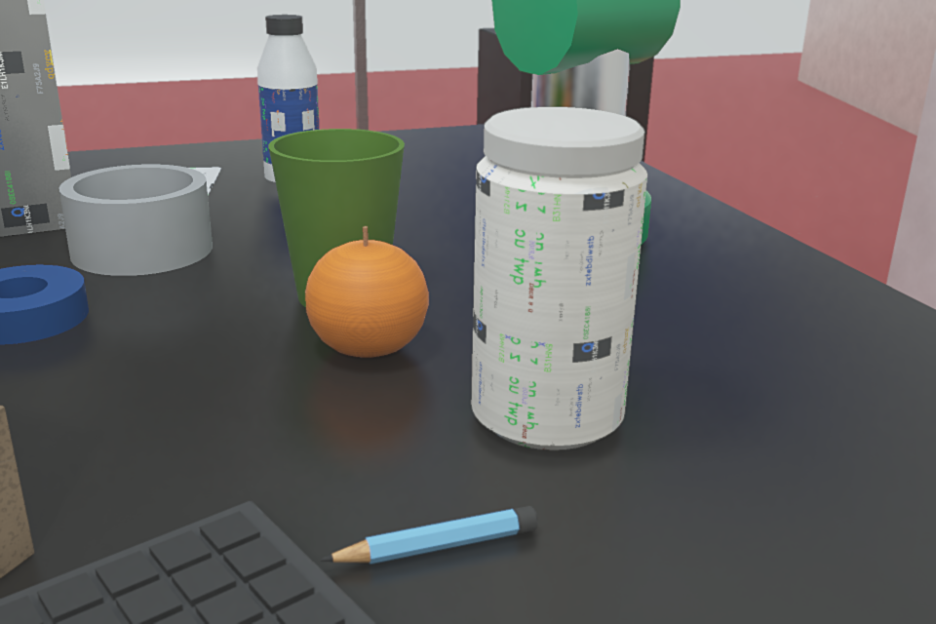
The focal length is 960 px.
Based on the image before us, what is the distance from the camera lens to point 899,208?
316.9 centimetres

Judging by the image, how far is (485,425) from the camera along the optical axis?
440 millimetres

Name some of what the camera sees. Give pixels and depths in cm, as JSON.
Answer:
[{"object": "bottle", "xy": [286, 84], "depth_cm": 77.7}, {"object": "cup", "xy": [334, 191], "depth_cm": 52.6}]

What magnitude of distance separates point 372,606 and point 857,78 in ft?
15.982

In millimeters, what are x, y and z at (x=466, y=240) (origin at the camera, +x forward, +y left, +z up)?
(688, 1, 51)

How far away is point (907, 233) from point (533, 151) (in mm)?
1352

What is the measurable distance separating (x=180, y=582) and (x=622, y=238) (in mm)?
214

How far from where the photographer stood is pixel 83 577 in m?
0.323

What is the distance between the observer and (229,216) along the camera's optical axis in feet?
2.384

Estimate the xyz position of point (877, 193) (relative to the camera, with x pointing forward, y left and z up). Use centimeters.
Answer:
(332.0, -142.1, 41.1)

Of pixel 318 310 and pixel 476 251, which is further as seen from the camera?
pixel 318 310

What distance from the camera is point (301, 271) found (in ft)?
1.839

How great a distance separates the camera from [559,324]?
1.315 ft

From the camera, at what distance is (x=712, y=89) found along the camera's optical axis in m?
5.021

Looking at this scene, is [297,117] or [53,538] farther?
[297,117]

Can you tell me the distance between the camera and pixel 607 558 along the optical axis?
14.31 inches

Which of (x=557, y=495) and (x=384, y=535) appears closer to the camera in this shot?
(x=384, y=535)

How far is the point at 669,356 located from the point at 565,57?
0.206 meters
